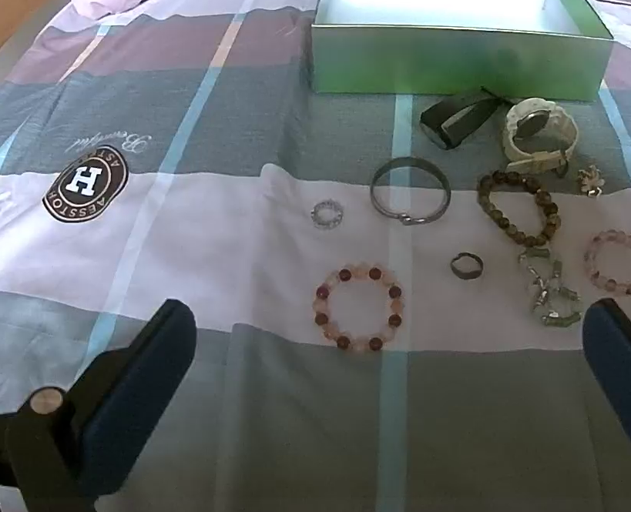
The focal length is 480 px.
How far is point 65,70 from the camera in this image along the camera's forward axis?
1.589 feet

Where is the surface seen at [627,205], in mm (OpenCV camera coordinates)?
(240, -30, 308)

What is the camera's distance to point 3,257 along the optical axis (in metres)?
0.332

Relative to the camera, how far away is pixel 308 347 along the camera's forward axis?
0.279 metres

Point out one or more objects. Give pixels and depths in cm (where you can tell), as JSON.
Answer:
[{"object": "white watch", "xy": [539, 135], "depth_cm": 36.2}, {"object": "metal bangle", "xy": [411, 191]}, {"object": "brown bead bracelet", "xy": [522, 206]}, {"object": "green chain", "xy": [553, 295]}, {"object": "open green box", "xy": [457, 60], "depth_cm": 36.4}, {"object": "red bead bracelet", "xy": [360, 306]}]

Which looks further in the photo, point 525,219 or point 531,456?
point 525,219

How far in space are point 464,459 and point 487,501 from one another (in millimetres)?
28

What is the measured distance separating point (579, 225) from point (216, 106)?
32.9cm

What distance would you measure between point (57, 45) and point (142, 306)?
0.442 m

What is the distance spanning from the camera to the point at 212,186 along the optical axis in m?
0.359

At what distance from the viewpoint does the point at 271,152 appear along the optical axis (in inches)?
14.78

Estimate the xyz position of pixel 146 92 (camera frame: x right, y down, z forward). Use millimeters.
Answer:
(-177, -158, 442)

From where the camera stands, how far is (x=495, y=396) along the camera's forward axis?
249 millimetres

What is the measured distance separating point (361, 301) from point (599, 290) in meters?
0.159

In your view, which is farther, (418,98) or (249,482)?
(418,98)

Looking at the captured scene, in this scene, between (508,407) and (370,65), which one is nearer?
(508,407)

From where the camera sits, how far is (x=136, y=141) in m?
0.398

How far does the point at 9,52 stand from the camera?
0.507 metres
